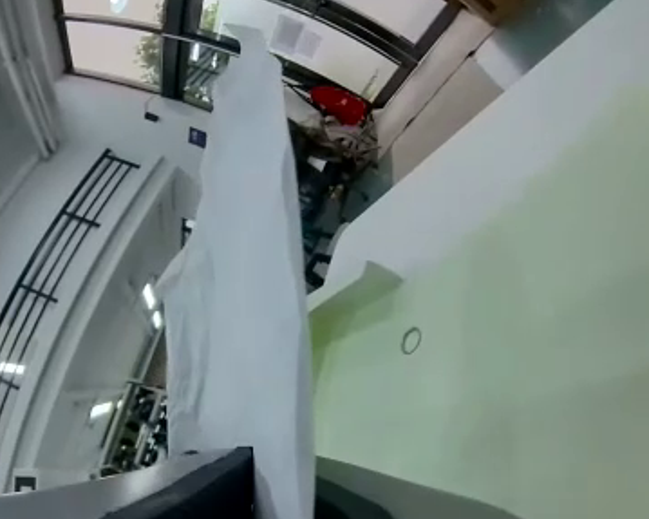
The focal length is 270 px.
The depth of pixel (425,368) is 25 cm.
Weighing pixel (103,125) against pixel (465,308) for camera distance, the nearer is pixel (465,308).
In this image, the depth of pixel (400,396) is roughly 25 cm.
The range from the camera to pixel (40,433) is 159 cm.
